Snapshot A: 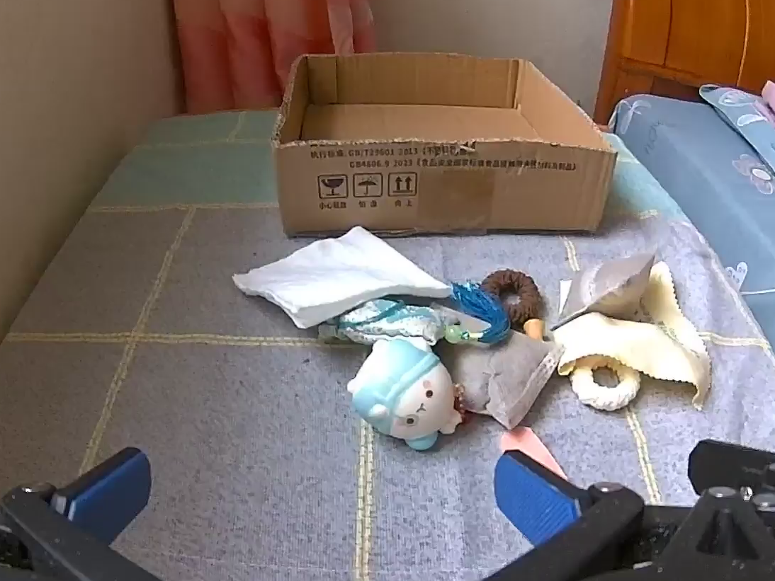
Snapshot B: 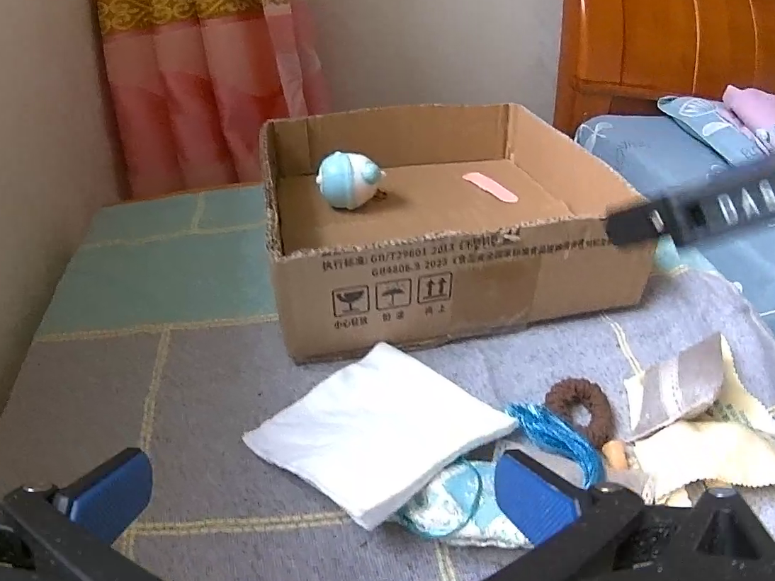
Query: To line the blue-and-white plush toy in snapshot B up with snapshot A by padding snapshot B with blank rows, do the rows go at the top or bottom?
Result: top
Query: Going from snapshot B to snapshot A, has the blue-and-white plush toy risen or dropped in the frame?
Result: dropped
